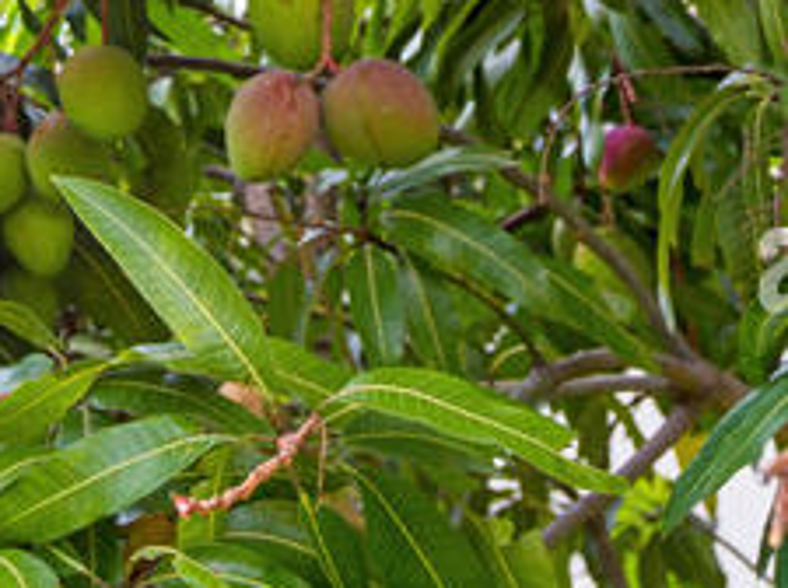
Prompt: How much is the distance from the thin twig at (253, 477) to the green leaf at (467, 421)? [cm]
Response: It comes to 12.8 cm.

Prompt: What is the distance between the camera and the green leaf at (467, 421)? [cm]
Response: Estimated at 157.6 cm.

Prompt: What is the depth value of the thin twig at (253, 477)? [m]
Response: Its depth is about 1.516 m.

